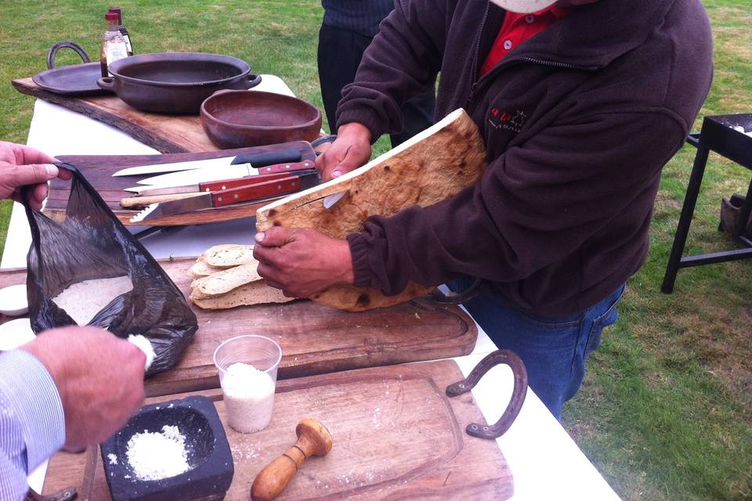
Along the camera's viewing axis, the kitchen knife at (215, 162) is 1.8 m out.
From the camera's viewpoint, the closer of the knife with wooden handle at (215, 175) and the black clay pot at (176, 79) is the knife with wooden handle.
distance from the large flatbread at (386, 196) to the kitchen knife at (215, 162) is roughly 0.5 m
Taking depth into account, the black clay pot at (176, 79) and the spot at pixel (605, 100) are 1.3 m apart.
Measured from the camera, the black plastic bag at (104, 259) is 1.5 m away.
